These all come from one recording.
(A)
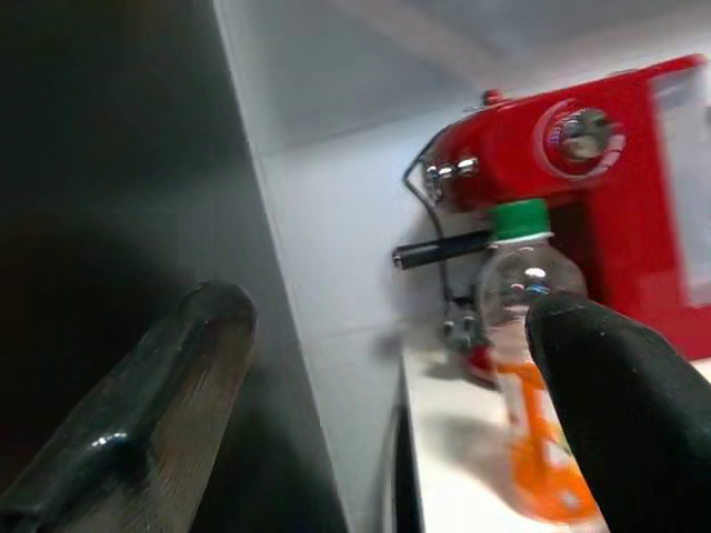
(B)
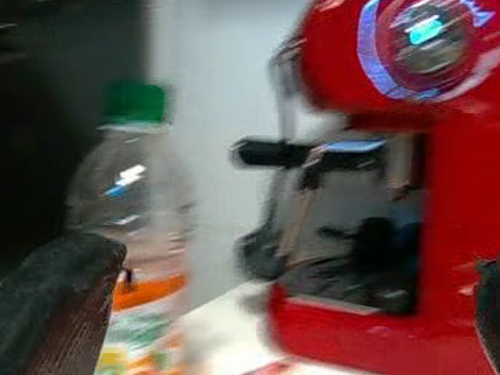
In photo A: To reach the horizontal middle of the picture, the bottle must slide left.
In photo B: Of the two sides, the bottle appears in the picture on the left.
